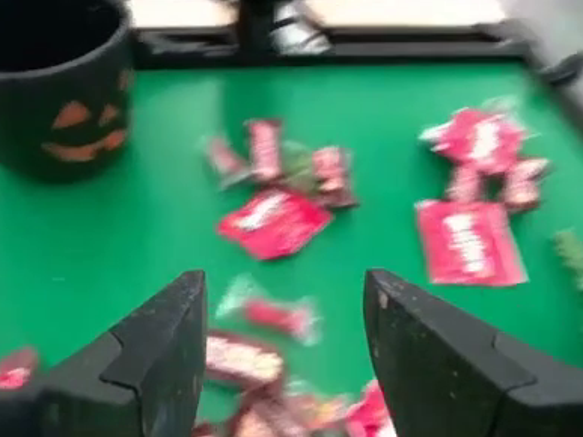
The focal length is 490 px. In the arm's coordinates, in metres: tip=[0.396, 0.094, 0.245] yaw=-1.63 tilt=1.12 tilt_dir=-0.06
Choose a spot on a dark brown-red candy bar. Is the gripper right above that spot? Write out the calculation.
Dark brown-red candy bar: at (244, 360)
Spot straight below the gripper: below the picture
Offset right in the picture ≈ -0.005 m
Offset up in the picture ≈ 0.097 m
Picture right, in the arm's axes = (cos(yaw), sin(yaw)) = (cos(-1.63), sin(-1.63)) = (-0.059, -0.998)
Picture up, in the arm's axes = (-sin(yaw), cos(yaw)) = (0.998, -0.059)
Move = offset right × picture right + offset up × picture up = -0.005 × (-0.059, -0.998) + 0.097 × (0.998, -0.059) = (0.097, -0.001) m
New position = tip + move = (0.396, 0.094) + (0.097, -0.001) = (0.493, 0.093) m
Distance to move = √(0.097² + (-0.001)²) = 0.097 m
Lined up (within 0.02 m)? 0.097 ≥ 0.02, so no
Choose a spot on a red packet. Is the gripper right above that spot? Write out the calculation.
Red packet: at (466, 231)
Spot straight below the gripper: below the picture
Offset right in the picture ≈ 0.196 m
Offset up in the picture ≈ 0.229 m
Picture right, in the arm's axes = (cos(yaw), sin(yaw)) = (cos(-1.63), sin(-1.63)) = (-0.059, -0.998)
Picture up, in the arm's axes = (-sin(yaw), cos(yaw)) = (0.998, -0.059)
Move = offset right × picture right + offset up × picture up = 0.196 × (-0.059, -0.998) + 0.229 × (0.998, -0.059) = (0.217, -0.209) m
New position = tip + move = (0.396, 0.094) + (0.217, -0.209) = (0.613, -0.115) m
Distance to move = √(0.217² + (-0.209)²) = 0.301 m
Lined up (within 0.02 m)? 0.301 ≥ 0.02, so no
